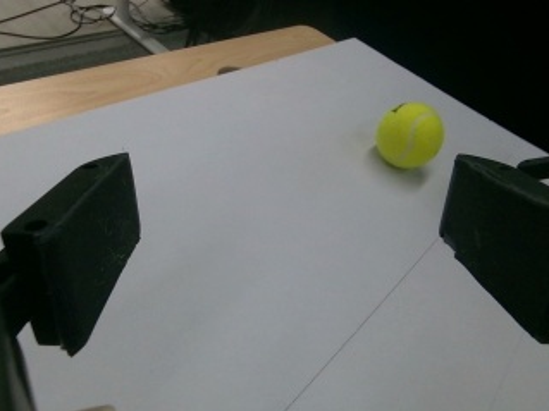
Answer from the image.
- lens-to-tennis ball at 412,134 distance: 14.2 inches.
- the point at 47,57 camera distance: 63.4 inches.
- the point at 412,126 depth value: 14.2 inches.
